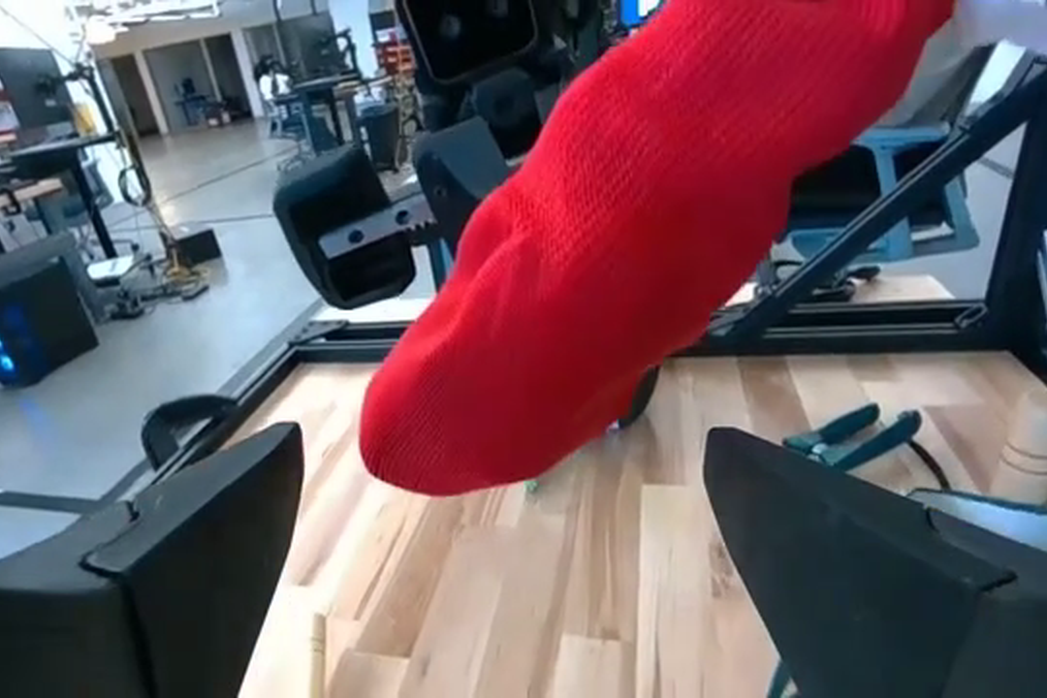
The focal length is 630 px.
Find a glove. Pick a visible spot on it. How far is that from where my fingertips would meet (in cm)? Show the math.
Where the fingertips would meet: pixel (508, 464), depth: about 11.0 cm
Glove: pixel (603, 253), depth: about 12.0 cm
Forward = object depth - fingertip depth = 12.0 - 11.0 = 1.0 cm
Right of the fingertips: about 1.9 cm
Down from the fingertips: about -3.8 cm
Straight-line distance = sqrt(forward^2 + right^2 + down^2) = sqrt(1.0^2 + 1.9^2 + (-3.8)^2) = 4.4 cm
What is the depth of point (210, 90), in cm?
516.3
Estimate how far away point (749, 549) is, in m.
0.095
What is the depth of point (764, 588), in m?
0.091
